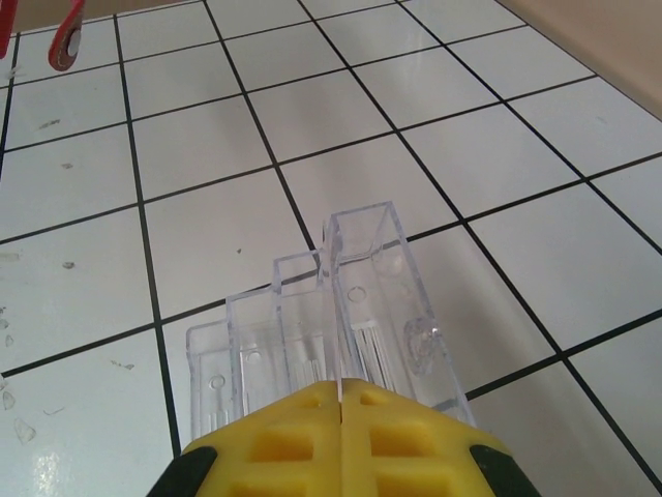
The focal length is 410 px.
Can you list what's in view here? Yellow gripper fingers, clear plastic holder, white tiles with dark lines, part of a red object
Checking: how far is pixel [187, 392] from my camera right now? [centimetres] Return JSON. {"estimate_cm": 21.0}
Guess how far pixel [62, 182] is from the lens. [centimetres] Return JSON. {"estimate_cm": 30.2}
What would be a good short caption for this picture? Yellow gripper over a clear plastic organizer
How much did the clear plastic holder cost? The photo doesn't show a price, so I can't tell.
Okay, pixel [641, 271] versus the point at [340, 386]: which one's closer to the camera? Return JSON. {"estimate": "point at [340, 386]"}
